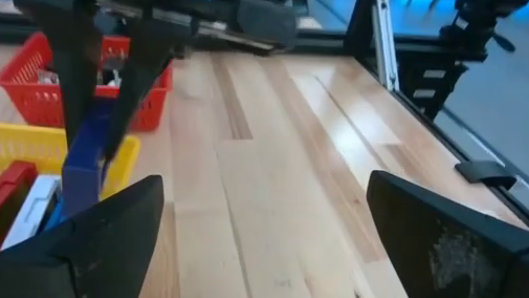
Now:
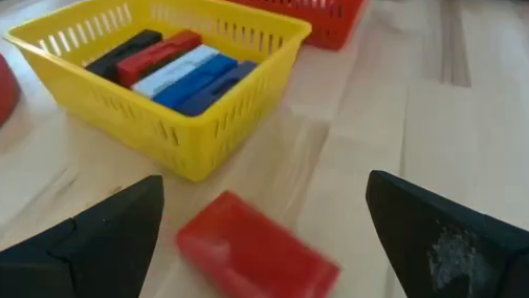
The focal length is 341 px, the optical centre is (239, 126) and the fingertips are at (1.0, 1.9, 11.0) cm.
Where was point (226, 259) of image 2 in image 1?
out of view
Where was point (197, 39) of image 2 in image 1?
[32, 168]
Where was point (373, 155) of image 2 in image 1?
[211, 218]
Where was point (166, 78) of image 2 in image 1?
[28, 225]
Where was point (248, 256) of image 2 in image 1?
out of view
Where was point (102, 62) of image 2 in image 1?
out of view
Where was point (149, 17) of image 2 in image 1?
out of view
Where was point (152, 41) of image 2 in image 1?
out of view
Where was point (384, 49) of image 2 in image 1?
[188, 118]
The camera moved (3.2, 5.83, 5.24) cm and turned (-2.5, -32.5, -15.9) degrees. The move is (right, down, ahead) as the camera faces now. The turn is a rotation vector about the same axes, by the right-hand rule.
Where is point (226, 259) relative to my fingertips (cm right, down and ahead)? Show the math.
Same point in image 1: out of view, so can't triangulate
Depth by eye ≈ 13.7 cm
Right of the camera = (x - centre x) × depth / focal length = (226 - 239) × 13.7 / 341 = -0.5 cm
Down from the camera = (y - centre y) × depth / focal length = (259 - 126) × 13.7 / 341 = 5.3 cm
Offset = (right, down, depth) - fingertips = (-0.5, 5.3, 13.7) - (1.0, 1.9, 11.0) = (-1.5, 3.4, 2.7) cm
If I closed now, would that point be between the fingertips? no
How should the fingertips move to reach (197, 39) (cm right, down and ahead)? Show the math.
Same point in image 1: (32, 168)
Lens distortion: small
With the camera's turn undone = (32, 168) rotated by (2.5, 32.5, 15.9) degrees = (243, 123)
Disparity in y = 123 - 39 = 84 px
Pixels from centre = 123 - 126 = -3 px
Depth = (focal length × move down - pixels from centre × move ahead) / disparity = (341 × 5.83 - (-3) × 5.24) / 84 = (1988.03 - (-15.72)) / 84 = 2003.75 / 84 = 23.9 cm
Right of the camera = (x - centre x) × depth / focal length = (197 - 239) × 23.9 / 341 = -2.9 cm
Down from the camera = (y - centre y) × depth / focal length = (39 - 126) × 23.9 / 341 = -6.1 cm
Offset = (right, down, depth) - fingertips = (-2.9, -6.1, 23.9) - (1.0, 1.9, 11.0) = (-3.9, -8.0, 12.9) cm
If I closed now, would that point be between the fingertips? no
